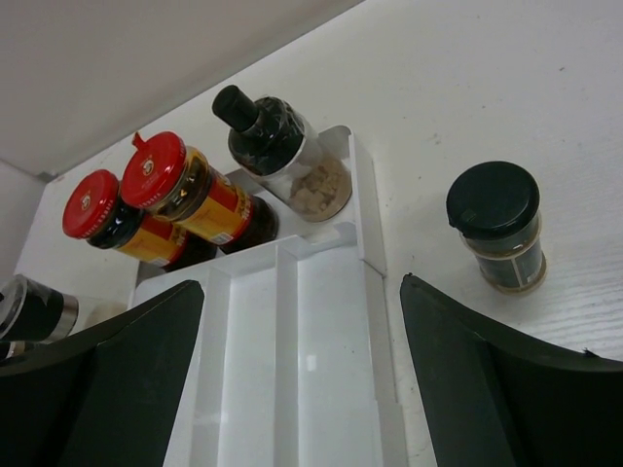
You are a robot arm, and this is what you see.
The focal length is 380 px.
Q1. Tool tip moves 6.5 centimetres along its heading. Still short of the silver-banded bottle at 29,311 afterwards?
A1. Yes

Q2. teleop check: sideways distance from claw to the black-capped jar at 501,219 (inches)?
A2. Right: 3.6 inches

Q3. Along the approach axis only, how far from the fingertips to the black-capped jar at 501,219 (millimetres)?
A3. ~35 millimetres

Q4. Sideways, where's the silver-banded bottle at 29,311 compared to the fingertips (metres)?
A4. Left: 0.249 metres

